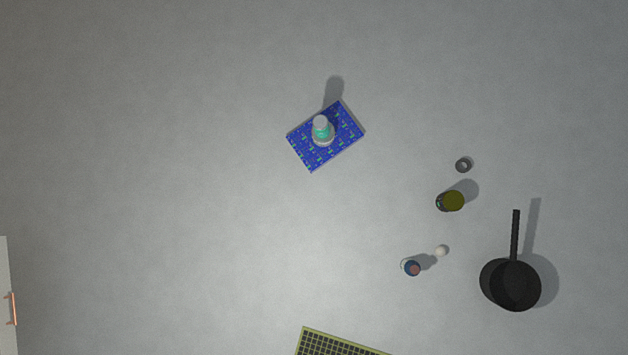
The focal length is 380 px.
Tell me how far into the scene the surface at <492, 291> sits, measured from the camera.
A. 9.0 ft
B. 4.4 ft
B. 4.4 ft

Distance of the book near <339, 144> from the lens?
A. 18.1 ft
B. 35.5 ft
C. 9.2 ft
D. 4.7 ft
D. 4.7 ft

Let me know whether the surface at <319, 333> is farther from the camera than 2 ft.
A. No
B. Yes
B. Yes

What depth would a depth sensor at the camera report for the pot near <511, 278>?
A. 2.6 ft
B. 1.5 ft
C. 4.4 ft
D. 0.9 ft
C. 4.4 ft

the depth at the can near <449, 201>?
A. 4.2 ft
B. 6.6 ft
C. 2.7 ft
A. 4.2 ft

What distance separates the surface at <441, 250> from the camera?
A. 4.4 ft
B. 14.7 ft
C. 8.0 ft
A. 4.4 ft

